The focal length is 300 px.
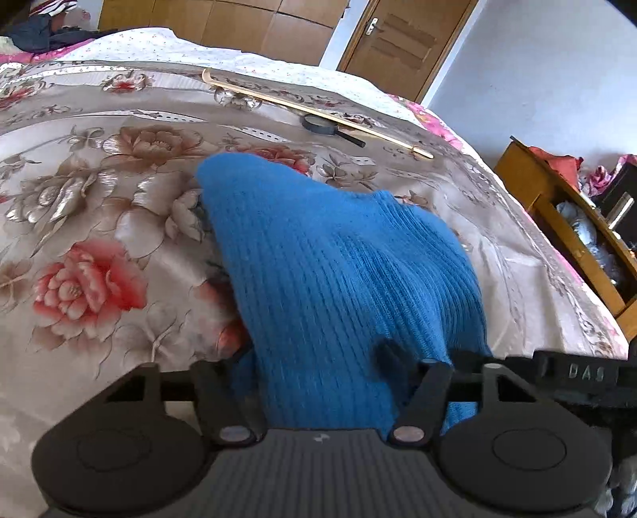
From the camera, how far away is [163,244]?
0.570ft

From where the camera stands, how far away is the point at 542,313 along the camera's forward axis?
290mm

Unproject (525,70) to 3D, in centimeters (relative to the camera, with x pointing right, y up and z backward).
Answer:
(153.6, 154.8, -141.6)

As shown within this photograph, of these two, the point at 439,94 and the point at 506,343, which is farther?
the point at 439,94

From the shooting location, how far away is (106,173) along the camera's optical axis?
0.189 metres

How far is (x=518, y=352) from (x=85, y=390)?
0.320 m

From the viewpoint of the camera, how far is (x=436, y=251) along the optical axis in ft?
0.621

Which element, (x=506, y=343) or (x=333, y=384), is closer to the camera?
(x=333, y=384)

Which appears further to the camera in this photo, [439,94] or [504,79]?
[439,94]

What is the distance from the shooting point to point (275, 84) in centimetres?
56.3

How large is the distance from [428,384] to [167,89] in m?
0.536

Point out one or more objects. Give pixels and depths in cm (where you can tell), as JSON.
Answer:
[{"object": "black magnifying glass", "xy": [322, 124]}, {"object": "wooden cabinet", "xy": [557, 207], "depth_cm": 97.2}, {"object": "blue ribbed knit garment", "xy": [318, 254], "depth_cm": 15.1}, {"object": "floral bed cover", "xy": [99, 207], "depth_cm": 16.8}]

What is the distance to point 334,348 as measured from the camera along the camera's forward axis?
0.130 meters

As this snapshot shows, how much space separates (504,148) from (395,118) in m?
1.598

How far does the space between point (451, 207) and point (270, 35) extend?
193.5 centimetres

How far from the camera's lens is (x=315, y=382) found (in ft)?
0.407

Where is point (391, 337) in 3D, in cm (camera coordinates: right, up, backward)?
(3.4, -2.9, -13.7)

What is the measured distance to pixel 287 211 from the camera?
173 millimetres
